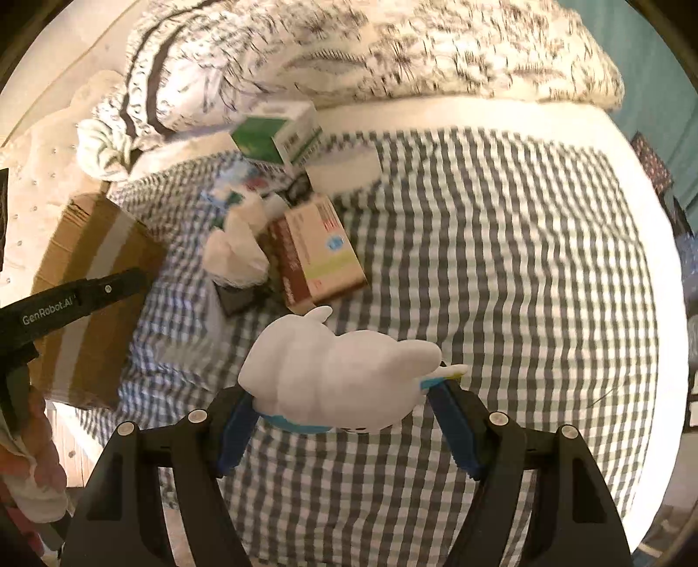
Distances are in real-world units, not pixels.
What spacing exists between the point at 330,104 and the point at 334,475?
1.649 ft

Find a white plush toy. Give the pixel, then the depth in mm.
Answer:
(336, 374), 87 mm

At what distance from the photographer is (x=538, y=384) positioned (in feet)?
0.61

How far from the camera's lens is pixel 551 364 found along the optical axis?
0.614 feet

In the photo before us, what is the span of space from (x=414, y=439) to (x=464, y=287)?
0.14 meters

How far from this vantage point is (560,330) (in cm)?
19.4

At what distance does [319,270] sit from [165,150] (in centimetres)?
59.1

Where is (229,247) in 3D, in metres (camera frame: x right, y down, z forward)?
(-0.107, -0.042, 0.223)

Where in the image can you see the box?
[87, 261]

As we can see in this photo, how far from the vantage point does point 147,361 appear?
267 mm

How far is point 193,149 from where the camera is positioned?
0.43 metres

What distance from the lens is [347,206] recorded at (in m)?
0.28

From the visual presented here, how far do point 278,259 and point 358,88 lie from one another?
12.24 inches

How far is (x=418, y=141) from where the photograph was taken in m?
0.30

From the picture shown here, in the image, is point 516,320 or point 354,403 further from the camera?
point 516,320

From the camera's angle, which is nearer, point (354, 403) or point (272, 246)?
point (354, 403)

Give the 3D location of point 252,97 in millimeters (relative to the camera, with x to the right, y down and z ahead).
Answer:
(-156, -320, 333)

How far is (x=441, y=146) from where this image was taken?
291 mm

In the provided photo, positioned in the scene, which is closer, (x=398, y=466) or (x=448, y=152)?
(x=398, y=466)
